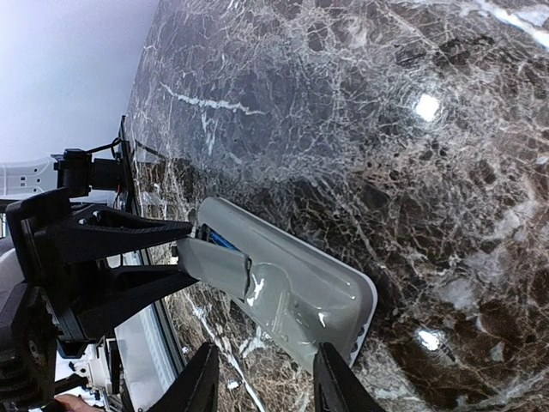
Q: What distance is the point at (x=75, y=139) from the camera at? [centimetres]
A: Around 62.8 cm.
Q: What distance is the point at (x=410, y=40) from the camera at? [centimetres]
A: Around 9.2 cm.
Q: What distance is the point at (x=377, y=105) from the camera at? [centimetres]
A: Around 10.7 cm.
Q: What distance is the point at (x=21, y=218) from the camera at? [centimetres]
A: Around 12.0 cm.
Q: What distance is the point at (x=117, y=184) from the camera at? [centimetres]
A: Around 51.8 cm.
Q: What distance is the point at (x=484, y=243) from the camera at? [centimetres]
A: Around 7.3 cm.
